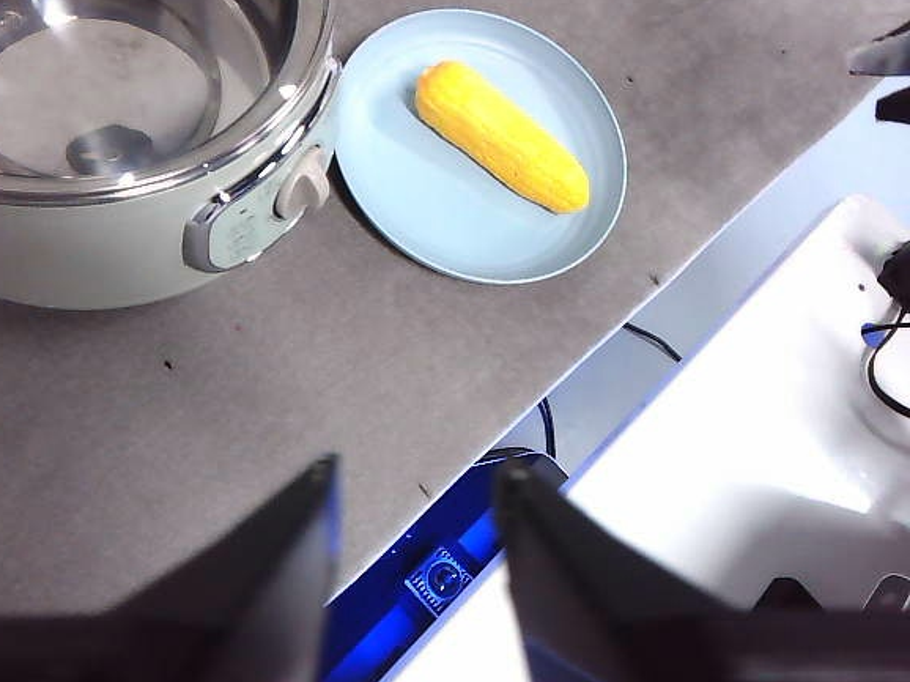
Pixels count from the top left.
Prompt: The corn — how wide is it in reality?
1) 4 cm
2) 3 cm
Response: 1)

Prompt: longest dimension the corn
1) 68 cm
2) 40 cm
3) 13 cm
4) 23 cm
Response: 3)

